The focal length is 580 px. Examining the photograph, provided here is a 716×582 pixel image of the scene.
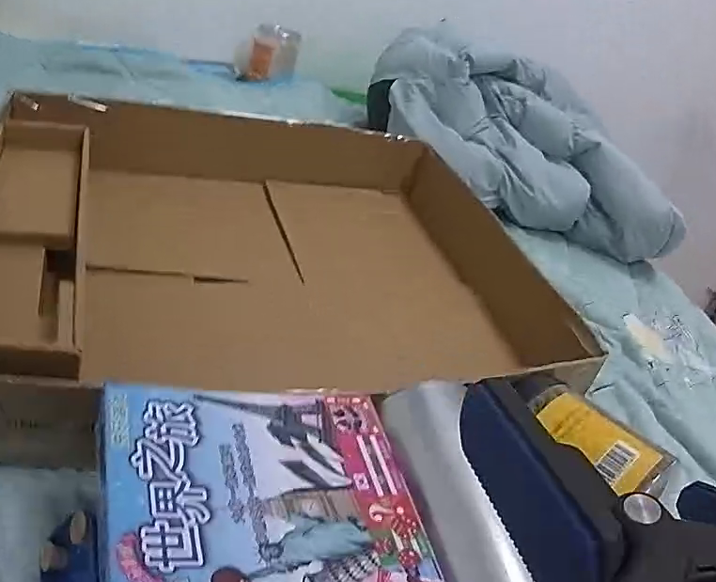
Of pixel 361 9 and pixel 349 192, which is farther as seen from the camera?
pixel 361 9

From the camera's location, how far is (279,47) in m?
0.945

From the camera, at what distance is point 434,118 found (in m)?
0.720

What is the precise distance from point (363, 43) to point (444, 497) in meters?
1.009

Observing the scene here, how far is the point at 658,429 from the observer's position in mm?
469

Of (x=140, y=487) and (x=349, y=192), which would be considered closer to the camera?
(x=140, y=487)

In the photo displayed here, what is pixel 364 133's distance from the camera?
61.0 cm

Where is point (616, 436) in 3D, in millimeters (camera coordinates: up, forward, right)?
(-85, 303, 152)

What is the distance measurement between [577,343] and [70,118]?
493mm

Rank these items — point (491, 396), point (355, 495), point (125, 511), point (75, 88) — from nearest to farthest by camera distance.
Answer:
point (491, 396), point (125, 511), point (355, 495), point (75, 88)

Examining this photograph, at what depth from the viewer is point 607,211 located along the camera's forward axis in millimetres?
737

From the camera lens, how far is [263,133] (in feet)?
1.874

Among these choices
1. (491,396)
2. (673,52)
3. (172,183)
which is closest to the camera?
(491,396)

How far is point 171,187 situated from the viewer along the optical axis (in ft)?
1.782

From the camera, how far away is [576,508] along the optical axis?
3.22 inches

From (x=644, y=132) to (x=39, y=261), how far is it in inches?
66.78

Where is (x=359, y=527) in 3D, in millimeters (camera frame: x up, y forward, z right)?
(-97, 224, 5)

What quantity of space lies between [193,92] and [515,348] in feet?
2.066

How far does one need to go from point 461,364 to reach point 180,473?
295 millimetres

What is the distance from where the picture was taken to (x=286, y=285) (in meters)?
0.475

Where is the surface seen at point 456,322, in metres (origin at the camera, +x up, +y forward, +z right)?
(-0.029, 0.505, 0.087)

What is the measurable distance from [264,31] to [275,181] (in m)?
0.490

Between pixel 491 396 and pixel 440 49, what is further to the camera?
pixel 440 49
